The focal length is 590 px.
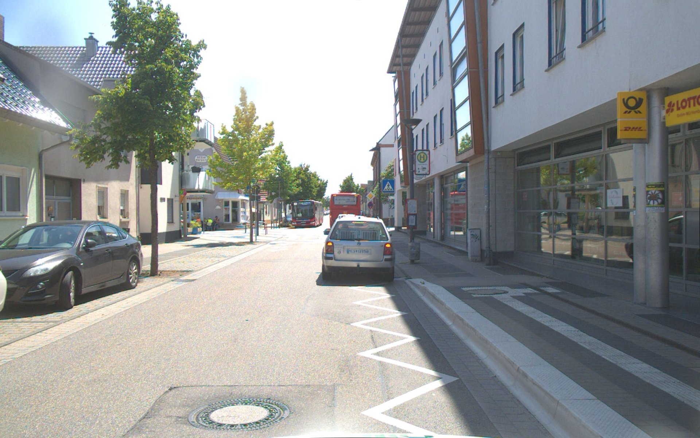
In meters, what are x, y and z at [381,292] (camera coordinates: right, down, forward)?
(0.51, 1.46, 11.66)

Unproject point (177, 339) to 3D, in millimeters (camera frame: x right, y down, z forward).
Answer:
(-2186, 1452, 7212)

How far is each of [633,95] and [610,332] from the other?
361 centimetres

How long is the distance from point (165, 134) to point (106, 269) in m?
6.12

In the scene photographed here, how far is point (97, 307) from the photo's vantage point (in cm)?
996

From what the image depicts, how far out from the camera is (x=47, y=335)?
7996 mm

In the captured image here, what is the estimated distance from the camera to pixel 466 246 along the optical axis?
905 inches

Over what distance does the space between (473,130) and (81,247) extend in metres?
11.3

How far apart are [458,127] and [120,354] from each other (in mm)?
15347

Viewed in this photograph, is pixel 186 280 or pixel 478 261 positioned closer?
pixel 186 280

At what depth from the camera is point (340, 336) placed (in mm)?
7443

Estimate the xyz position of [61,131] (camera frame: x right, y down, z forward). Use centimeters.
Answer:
(-911, -247, 1823)

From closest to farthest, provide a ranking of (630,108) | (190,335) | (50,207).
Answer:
(190,335)
(630,108)
(50,207)

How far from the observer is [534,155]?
16.9 metres

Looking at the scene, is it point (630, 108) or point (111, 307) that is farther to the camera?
point (111, 307)

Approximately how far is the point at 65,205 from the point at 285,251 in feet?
27.2

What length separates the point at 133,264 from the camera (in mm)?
12748

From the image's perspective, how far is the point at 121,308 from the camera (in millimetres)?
10028

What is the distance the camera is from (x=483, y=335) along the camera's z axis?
6.95 meters

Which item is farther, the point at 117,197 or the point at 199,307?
the point at 117,197

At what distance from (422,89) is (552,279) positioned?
2200 cm

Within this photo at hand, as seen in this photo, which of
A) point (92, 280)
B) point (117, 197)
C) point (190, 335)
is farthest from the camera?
point (117, 197)

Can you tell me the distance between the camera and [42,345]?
7.34 m
